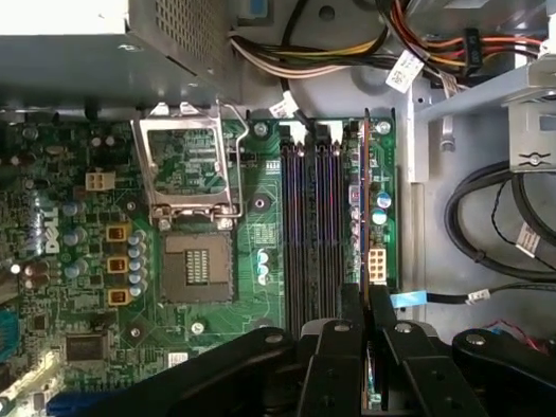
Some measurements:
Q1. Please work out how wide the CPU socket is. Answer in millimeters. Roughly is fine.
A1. 40

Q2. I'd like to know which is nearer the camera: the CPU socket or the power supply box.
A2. power supply box

